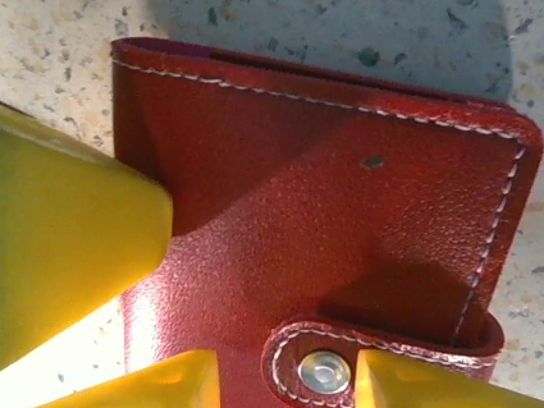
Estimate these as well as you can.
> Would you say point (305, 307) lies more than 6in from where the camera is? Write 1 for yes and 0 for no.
0
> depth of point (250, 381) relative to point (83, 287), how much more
Approx. 1.2in
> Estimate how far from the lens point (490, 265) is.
Approx. 3.2in
